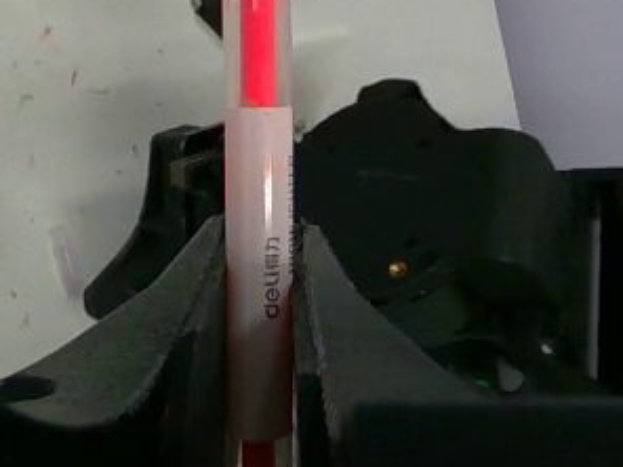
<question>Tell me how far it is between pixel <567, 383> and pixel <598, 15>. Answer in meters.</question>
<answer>0.620</answer>
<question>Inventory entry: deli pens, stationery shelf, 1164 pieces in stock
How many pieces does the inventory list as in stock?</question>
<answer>1164 pieces</answer>
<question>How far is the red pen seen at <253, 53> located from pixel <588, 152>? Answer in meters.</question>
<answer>0.749</answer>
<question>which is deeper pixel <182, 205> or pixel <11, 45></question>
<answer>pixel <11, 45></answer>
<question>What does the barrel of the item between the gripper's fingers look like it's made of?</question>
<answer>Translucent plastic</answer>
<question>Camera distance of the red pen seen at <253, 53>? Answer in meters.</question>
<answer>0.115</answer>
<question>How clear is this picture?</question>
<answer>It is dim and rather soft, with fine detail lost in the dark areas.</answer>
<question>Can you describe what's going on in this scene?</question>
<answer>A gripper with two dark fingers is holding a pen upright in the frame, with red showing at both ends of its pale middle section. Behind it, a black piece of equipment rests on a whitish surface dotted with reddish and dark marks.</answer>
